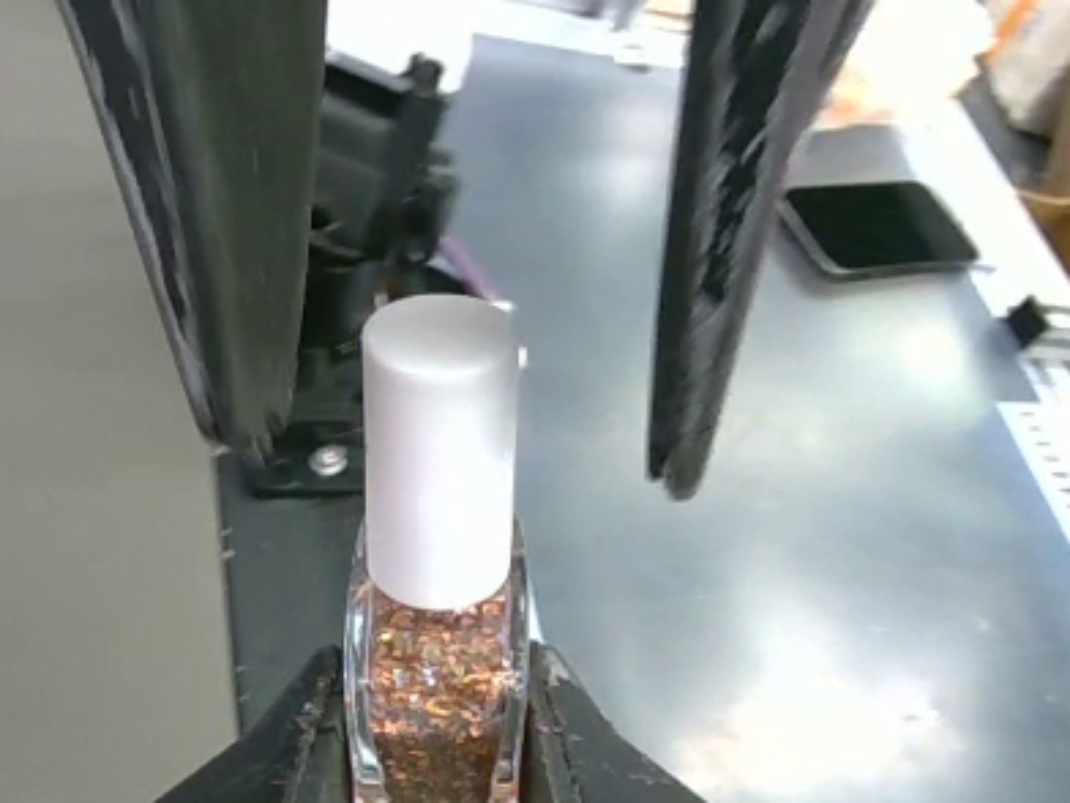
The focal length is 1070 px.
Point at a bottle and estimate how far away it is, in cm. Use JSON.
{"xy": [438, 577], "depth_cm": 11.4}
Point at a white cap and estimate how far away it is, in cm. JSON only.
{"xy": [438, 350], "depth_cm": 10.0}
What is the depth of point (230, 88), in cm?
8.6
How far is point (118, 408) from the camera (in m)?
0.45
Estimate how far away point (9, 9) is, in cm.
56.1
